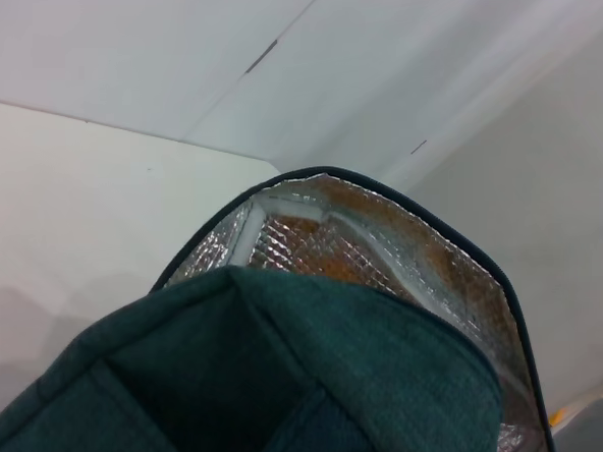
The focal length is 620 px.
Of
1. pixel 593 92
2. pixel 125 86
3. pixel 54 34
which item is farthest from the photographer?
pixel 593 92

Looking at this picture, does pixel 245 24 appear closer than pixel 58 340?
No

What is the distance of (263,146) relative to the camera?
0.765 metres

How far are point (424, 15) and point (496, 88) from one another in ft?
1.817

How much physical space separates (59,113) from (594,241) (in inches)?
51.61

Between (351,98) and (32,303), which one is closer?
(32,303)

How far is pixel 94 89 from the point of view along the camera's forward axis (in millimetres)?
480

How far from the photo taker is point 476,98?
1.199 m

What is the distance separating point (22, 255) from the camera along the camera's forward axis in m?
0.347

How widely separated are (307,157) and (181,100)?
0.344 m

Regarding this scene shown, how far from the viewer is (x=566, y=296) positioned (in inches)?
58.30

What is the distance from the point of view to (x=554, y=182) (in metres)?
1.473

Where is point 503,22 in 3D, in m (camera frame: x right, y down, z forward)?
(0.296, -0.298, 0.927)

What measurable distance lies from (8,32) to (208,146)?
1.020 feet

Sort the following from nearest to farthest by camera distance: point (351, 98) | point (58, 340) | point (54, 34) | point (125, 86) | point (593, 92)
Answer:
point (58, 340)
point (54, 34)
point (125, 86)
point (351, 98)
point (593, 92)

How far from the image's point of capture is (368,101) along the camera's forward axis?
853 millimetres

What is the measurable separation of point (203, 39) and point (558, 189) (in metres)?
1.180

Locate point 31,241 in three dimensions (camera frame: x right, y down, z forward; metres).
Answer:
(-0.158, 0.009, 0.361)

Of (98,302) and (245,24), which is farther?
(245,24)

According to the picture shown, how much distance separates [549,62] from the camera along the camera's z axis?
1.340 metres

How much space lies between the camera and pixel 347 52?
68.9 centimetres

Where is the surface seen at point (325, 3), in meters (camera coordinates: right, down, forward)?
(0.022, -0.205, 0.576)

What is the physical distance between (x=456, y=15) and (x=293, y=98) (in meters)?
0.250
